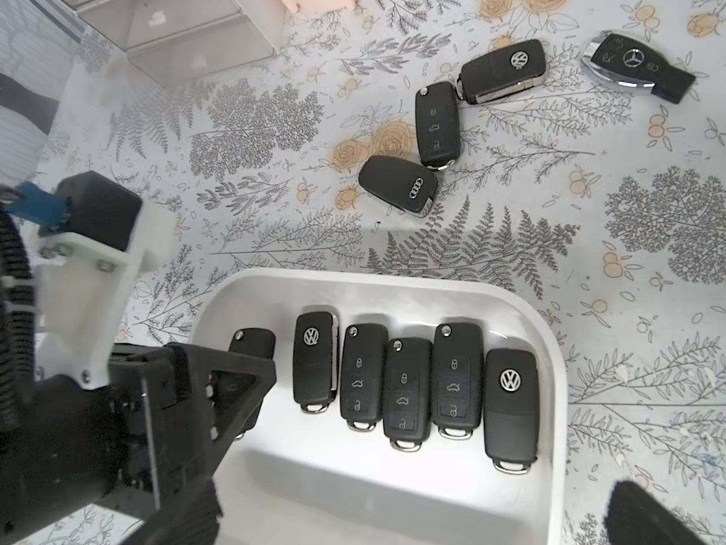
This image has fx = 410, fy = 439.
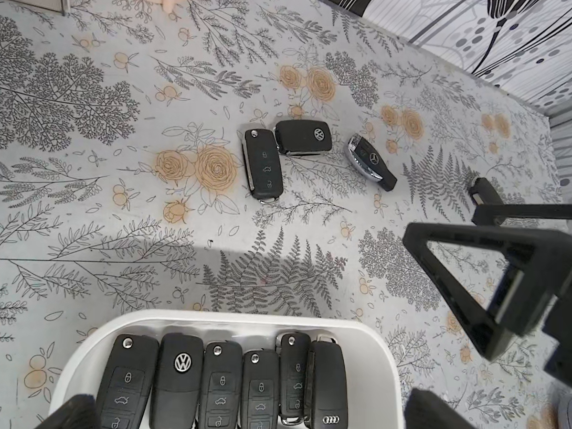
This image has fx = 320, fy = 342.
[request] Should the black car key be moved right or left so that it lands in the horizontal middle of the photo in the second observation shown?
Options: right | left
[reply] right
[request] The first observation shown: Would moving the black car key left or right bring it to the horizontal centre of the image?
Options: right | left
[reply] left
